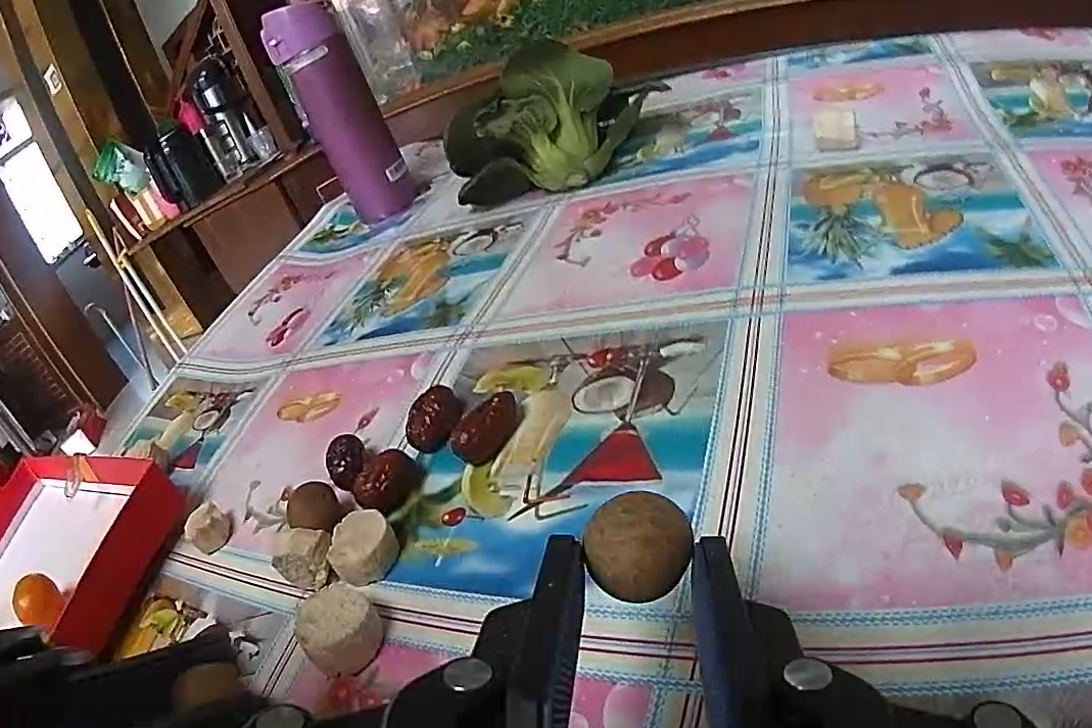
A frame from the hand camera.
**Which object would measure longer with a ruler, the green vegetable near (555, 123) or the small brown round fruit near (641, 537)?**
The green vegetable.

**With respect to the picture, does the small brown round fruit near (641, 537) head down or up to reach the purple bottle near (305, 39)?**
Up.

**In the image, should the small brown round fruit near (641, 537) move up or down to reach the green vegetable?**
Up.

**Right or left: which way would the purple bottle need to move to be horizontally centred in the frame?**
Right.

**Suppose the green vegetable doesn't move. Would the small brown round fruit near (641, 537) have to travel farther from the camera or closer to the camera to reach it?**
Farther.

**The purple bottle is where the small brown round fruit near (641, 537) needs to go. Does it have to move closer to the camera or farther from the camera?**
Farther.

**Which way across the photo must the green vegetable be dragged so that it reaches the purple bottle? Answer right or left.**
Left.

